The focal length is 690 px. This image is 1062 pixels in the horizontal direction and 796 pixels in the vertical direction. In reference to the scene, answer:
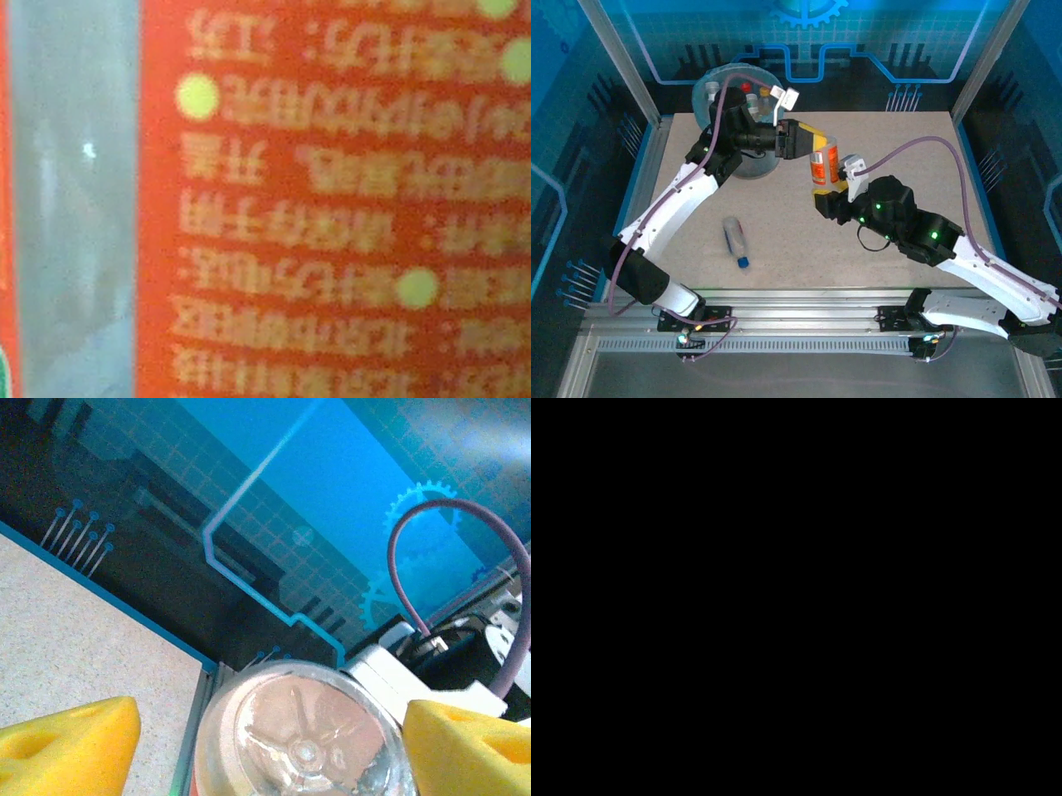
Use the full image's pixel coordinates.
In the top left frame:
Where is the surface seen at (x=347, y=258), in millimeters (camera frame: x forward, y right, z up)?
(51, 6, -4)

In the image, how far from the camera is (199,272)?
0.05 m

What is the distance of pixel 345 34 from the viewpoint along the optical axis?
4.8cm

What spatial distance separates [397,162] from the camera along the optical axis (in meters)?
0.05

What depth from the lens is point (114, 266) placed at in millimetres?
56

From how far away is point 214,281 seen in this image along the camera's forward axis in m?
0.05

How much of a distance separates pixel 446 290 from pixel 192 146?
22mm

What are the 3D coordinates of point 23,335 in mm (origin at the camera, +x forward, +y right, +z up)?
(62, -22, -12)

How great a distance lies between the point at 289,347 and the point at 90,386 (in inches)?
0.74

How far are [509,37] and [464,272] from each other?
0.02m

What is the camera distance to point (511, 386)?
55 mm

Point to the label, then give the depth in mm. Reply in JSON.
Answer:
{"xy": [419, 151], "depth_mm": 50}

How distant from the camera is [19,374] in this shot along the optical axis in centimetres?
6.2

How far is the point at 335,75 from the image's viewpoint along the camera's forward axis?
0.159 ft
